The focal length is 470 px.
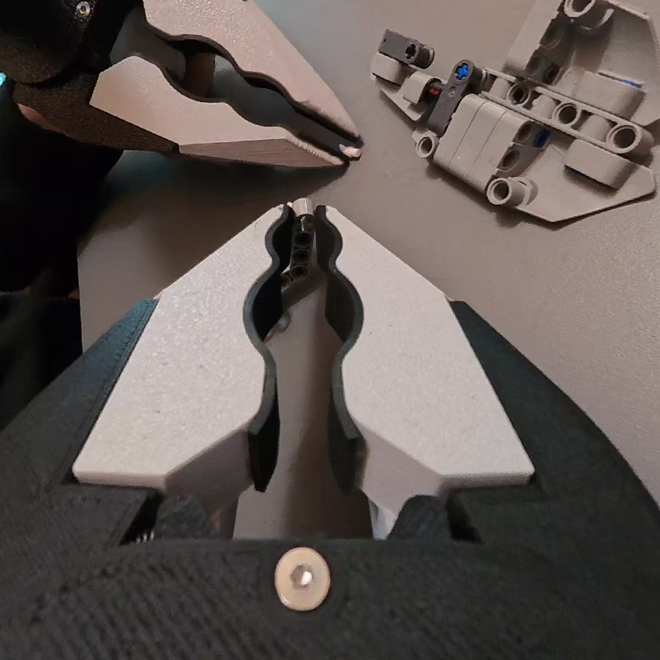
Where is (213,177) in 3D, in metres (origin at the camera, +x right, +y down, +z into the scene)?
(-0.062, -0.082, 0.235)

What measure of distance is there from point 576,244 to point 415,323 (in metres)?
0.062

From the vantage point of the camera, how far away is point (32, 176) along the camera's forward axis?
0.280 metres

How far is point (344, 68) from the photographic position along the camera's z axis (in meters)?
0.193

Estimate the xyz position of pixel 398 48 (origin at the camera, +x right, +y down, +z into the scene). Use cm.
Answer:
(2.4, -9.8, 15.1)

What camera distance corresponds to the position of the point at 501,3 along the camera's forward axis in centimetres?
15.2

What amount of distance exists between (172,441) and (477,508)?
42 millimetres

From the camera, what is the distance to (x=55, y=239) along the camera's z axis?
319mm

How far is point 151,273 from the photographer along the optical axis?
0.815 ft

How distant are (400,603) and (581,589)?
0.071 feet

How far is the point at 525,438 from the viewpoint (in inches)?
2.91

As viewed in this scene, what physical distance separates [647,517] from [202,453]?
0.058 m

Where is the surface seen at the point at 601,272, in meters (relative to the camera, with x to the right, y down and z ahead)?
(0.066, -0.015, 0.119)

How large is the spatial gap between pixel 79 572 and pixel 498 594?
0.044 metres

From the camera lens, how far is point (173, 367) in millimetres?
80

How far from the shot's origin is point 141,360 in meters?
0.080

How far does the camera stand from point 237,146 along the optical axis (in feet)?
0.559
